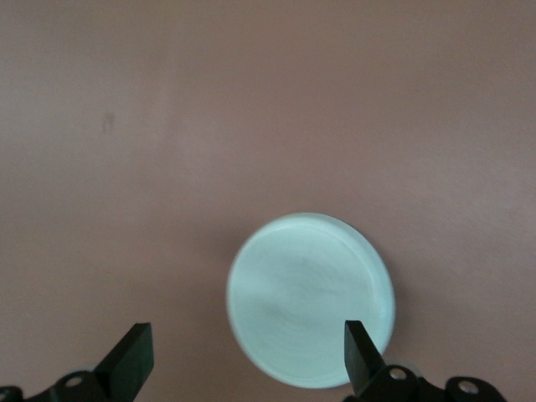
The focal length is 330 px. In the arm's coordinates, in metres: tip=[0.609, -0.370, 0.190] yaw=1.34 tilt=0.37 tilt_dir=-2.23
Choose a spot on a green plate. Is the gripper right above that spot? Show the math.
Green plate: pixel (310, 299)
Spot straight below the gripper: (319, 273)
Gap right in the image ≈ -0.011 m
Gap up in the image ≈ -0.027 m
Image right, in the arm's axes = (cos(yaw), sin(yaw)) = (cos(1.34), sin(1.34)) = (0.229, 0.973)
Image up, in the arm's axes = (-sin(yaw), cos(yaw)) = (-0.973, 0.229)
Move = gap right · image right + gap up · image up = -0.011 · (0.229, 0.973) + (-0.027) · (-0.973, 0.229) = (0.024, -0.017) m
Goal = tip + move = (0.609, -0.370) + (0.024, -0.017) = (0.633, -0.387) m
Distance to move = √(0.024² + (-0.017)²) = 0.029 m
Lined up (within 0.02 m)? 0.029 ≥ 0.02, so no
